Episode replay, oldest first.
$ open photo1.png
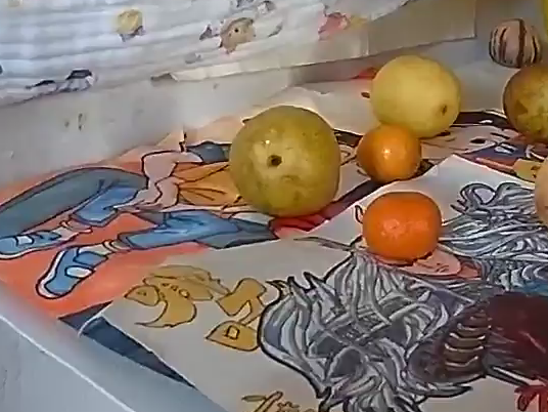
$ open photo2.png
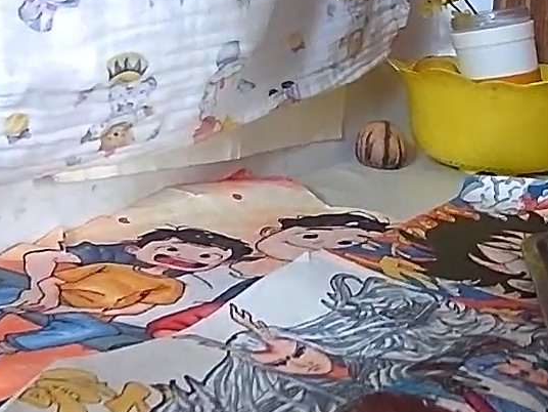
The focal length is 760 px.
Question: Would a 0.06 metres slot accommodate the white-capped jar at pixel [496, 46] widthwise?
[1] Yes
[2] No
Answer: 2

